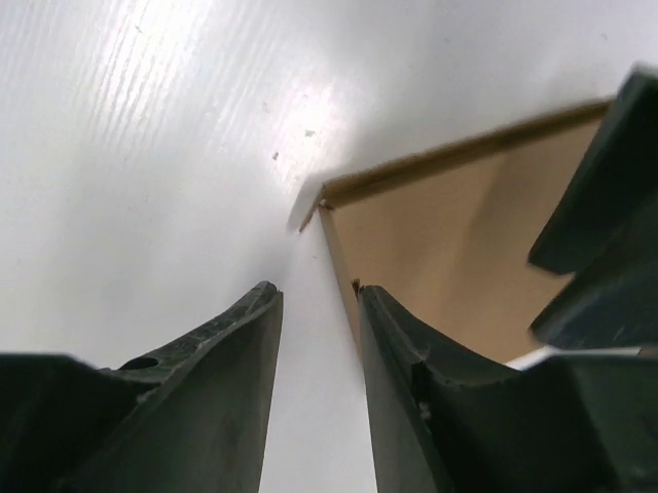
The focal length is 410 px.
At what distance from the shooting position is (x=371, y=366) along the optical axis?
126 millimetres

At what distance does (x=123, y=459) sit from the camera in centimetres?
4.0

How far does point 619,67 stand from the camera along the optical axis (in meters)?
0.25

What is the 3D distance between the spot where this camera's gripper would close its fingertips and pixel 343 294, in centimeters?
9.0

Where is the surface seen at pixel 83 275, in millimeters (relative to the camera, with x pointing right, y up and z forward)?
(-130, -17, 214)

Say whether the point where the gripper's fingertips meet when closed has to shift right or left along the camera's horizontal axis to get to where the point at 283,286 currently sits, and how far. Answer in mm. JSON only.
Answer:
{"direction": "left", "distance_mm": 23}

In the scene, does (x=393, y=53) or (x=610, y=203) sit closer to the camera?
(x=610, y=203)

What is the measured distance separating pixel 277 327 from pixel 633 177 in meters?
0.13

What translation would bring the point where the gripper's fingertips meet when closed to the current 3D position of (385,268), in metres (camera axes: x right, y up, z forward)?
(0.034, 0.005, 0.068)

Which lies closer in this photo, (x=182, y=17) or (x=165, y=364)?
(x=165, y=364)

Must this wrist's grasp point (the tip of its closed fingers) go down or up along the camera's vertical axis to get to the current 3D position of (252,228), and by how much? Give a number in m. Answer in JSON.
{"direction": "up", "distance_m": 0.027}

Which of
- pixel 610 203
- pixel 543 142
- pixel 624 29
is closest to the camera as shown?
pixel 610 203

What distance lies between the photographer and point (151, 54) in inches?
7.72

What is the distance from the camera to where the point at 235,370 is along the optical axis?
7.6cm

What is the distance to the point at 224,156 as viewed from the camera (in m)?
0.22

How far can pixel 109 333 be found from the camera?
0.23 meters

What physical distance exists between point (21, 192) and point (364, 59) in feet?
0.62

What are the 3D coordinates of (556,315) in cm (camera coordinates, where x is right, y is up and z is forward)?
(7.4, -2.3, 12.8)

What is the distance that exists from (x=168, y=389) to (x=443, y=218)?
19.5 centimetres

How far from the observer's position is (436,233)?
0.22 metres

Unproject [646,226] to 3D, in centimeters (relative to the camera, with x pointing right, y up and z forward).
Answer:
(8.6, 0.5, 10.7)

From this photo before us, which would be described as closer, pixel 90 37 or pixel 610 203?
pixel 610 203

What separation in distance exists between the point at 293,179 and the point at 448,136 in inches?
3.80

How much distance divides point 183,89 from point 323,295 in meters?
0.14

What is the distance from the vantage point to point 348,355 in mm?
262

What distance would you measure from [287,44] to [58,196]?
14.0cm

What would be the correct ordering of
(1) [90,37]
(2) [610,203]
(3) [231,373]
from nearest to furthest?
(3) [231,373]
(2) [610,203]
(1) [90,37]
